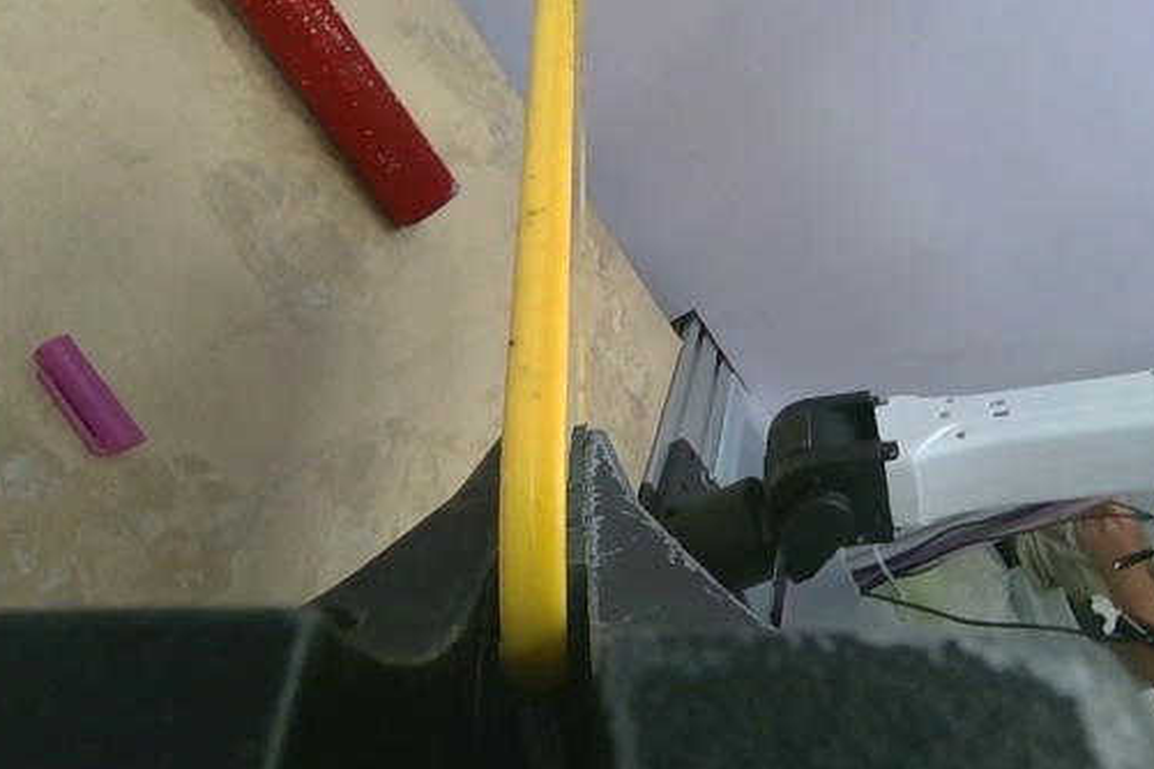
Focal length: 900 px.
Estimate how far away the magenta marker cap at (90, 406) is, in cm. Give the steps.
Physical size ~ 4.2 cm
Opposite edges: (43, 342), (124, 452)
Size in pixels = sqrt((124 - 43)**2 + (452 - 342)**2) = 137 px
Distance from the camera = focal length * physical size / size in pixels = 900 * 4.2 / 137 = 27.6 cm
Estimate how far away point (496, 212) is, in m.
0.598
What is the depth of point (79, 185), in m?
0.323
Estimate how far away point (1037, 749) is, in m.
0.031
